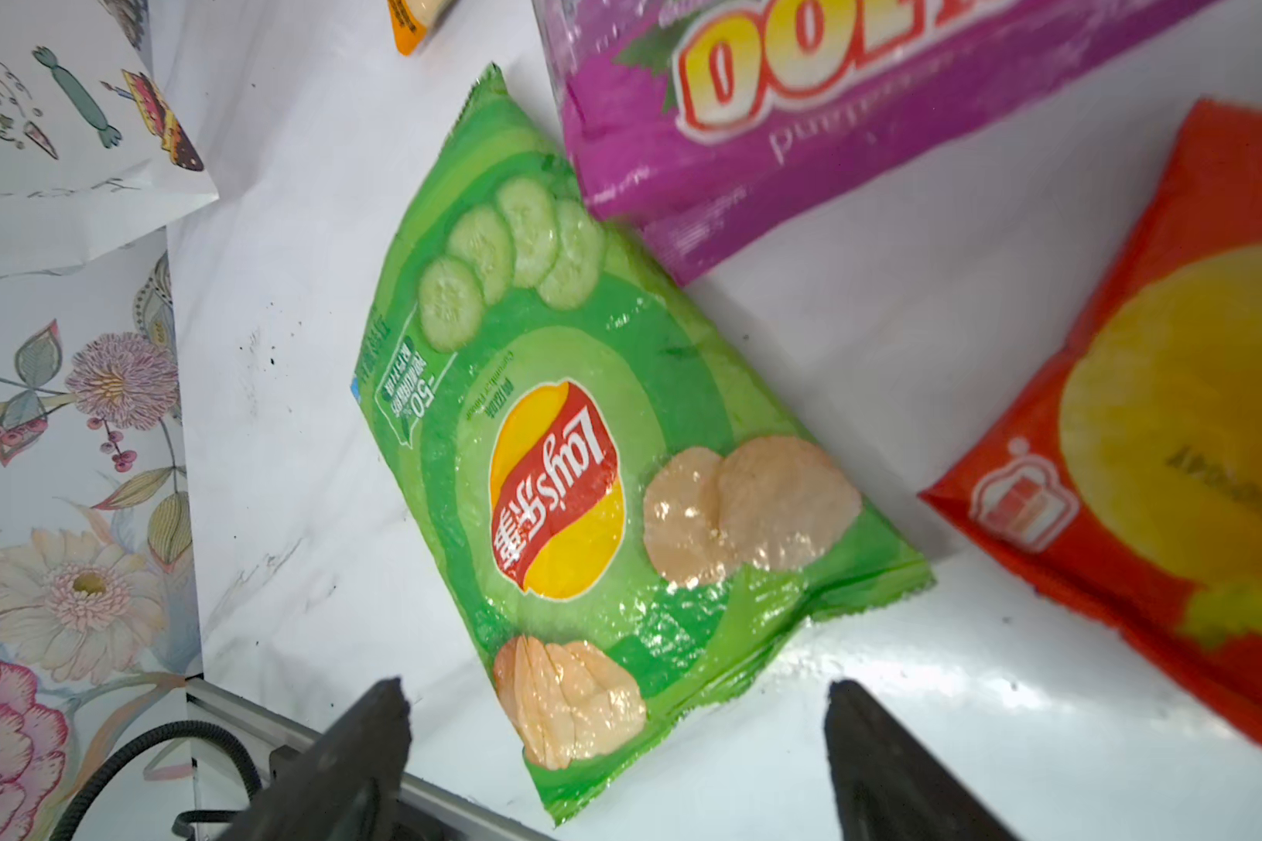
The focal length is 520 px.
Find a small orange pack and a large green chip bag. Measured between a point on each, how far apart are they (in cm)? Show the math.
Small orange pack: pixel (1164, 483), depth ≈ 10.1 cm
Large green chip bag: pixel (643, 525), depth ≈ 17.3 cm
Offset across the image ≈ 10.0 cm
Depth offset = 17.3 - 10.1 = 7.2 cm
Total distance = √(offset across the image² + depth offset²) = √(10.0² + 7.2²) = 12.3 cm
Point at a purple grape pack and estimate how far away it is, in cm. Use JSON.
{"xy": [747, 90], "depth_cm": 10.7}
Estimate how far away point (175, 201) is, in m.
0.341
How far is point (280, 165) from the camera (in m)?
0.364
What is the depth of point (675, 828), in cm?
19.4
